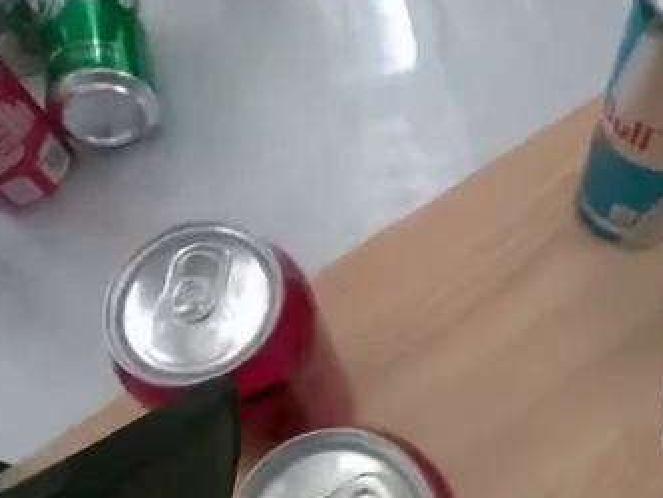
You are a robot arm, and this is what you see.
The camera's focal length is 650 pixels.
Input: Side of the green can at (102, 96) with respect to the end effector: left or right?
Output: Left
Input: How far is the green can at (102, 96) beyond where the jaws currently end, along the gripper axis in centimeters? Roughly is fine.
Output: 31 cm
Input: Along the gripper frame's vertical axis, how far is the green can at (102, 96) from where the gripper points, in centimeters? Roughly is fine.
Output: Up 4 cm
